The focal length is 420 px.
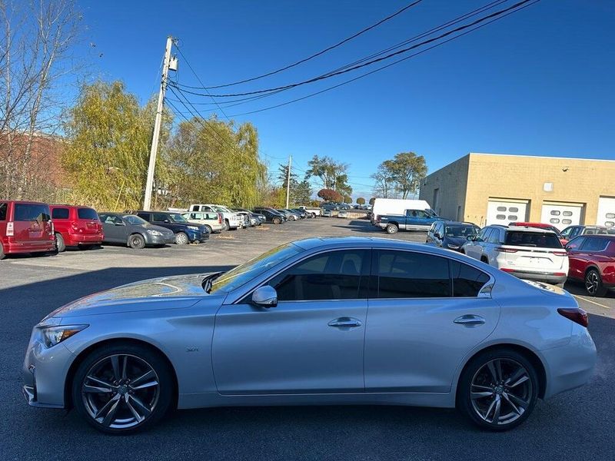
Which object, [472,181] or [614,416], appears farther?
[472,181]

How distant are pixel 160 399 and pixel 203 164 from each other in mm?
37321

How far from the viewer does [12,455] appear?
2.92 m

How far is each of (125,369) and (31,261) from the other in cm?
1135

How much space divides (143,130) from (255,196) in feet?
61.3

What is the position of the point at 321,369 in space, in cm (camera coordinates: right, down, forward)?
(11, 110, 331)

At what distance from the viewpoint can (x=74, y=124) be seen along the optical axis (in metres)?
25.4

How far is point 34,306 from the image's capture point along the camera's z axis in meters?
6.93

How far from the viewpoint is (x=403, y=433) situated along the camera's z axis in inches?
134

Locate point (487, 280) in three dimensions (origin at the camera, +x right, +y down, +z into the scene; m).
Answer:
(1.57, 0.43, 3.66)

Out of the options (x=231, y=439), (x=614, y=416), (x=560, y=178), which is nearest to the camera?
(x=231, y=439)

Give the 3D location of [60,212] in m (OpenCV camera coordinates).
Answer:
(-9.01, -0.66, 15.30)

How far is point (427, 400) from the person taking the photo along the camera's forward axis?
3.44 metres

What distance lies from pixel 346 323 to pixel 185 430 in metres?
1.53

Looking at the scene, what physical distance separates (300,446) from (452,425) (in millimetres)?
1360

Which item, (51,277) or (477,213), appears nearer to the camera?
(51,277)

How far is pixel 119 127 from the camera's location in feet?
86.8

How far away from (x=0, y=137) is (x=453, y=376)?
21.9m

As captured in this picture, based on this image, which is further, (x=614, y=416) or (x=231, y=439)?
(x=614, y=416)

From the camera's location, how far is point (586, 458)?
10.5ft

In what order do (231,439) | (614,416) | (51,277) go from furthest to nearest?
(51,277) → (614,416) → (231,439)

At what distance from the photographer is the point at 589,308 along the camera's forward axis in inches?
347

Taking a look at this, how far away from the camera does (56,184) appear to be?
24078 millimetres
